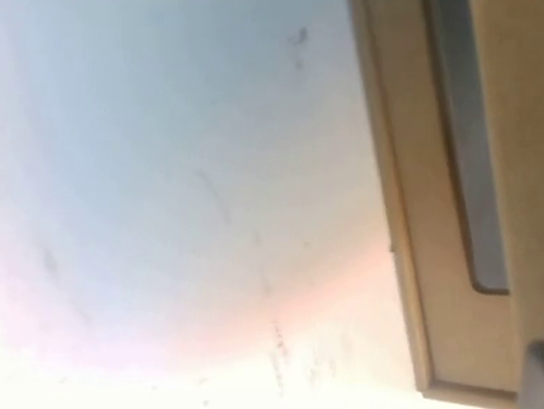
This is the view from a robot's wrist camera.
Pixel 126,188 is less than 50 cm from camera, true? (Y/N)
Y

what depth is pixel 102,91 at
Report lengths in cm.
25.3 cm or so.

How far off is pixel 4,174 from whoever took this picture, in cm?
Its depth is about 22.6 cm.

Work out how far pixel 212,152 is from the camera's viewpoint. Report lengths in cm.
28.9 cm.

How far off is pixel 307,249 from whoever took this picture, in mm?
329 mm from the camera.

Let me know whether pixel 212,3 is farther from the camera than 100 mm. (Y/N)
Y

